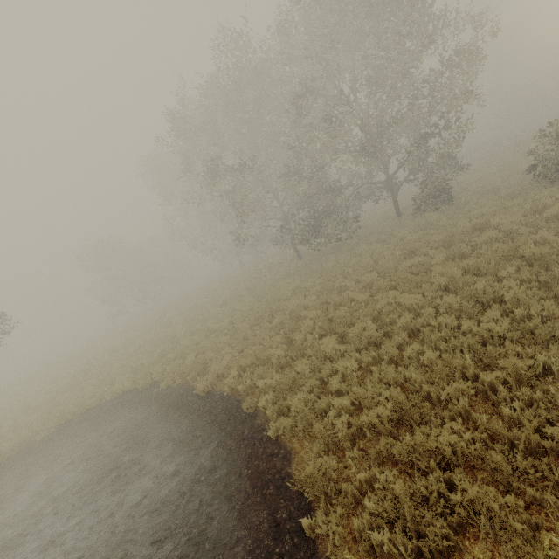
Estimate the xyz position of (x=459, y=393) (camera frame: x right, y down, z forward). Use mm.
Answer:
(3184, 2012, 4934)

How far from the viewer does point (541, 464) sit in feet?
11.4

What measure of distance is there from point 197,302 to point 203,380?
1845 centimetres

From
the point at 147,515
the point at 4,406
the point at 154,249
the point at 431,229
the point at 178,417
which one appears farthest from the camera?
the point at 154,249

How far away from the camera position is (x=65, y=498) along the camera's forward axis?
25.8 feet

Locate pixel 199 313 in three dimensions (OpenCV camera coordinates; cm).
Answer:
(-617, 260, 2158)

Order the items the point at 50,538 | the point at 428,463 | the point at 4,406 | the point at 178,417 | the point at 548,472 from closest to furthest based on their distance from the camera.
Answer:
the point at 548,472, the point at 428,463, the point at 50,538, the point at 178,417, the point at 4,406

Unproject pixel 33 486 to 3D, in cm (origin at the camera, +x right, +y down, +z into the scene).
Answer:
(-814, 684, 925)

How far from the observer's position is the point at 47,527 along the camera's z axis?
7.05 m

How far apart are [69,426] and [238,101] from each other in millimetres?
22109

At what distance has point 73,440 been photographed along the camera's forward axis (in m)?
11.2

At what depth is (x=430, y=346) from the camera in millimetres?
6586

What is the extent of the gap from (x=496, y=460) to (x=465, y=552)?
3.55 feet

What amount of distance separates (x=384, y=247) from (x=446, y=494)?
555 inches

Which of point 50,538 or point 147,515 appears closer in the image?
point 147,515

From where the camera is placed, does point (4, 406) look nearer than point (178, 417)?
No

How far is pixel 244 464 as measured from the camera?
605cm

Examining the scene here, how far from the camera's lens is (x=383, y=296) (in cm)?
990

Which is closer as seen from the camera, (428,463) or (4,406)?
(428,463)

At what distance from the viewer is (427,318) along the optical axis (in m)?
7.60
